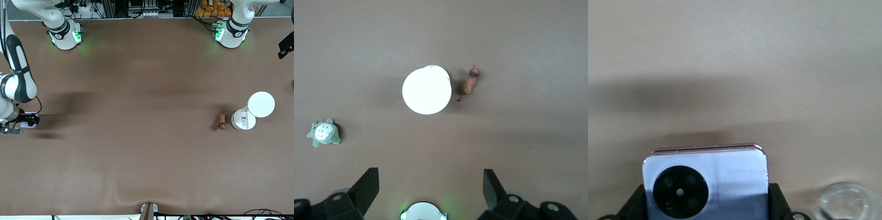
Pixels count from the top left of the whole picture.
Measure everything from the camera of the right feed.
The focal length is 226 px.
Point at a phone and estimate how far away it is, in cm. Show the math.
Location: (706, 195)
Edge pixels: (646, 198), (767, 195)
Apparent size = sqrt((767 - 646)^2 + (198 - 195)^2) = 121 px
Physical size ≈ 7.1 cm
Depth = focal length * physical size / apparent size = 226 * 7.1 / 121 = 13.3 cm
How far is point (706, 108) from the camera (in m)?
0.197
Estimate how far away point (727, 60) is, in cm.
19.1
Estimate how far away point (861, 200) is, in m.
0.222
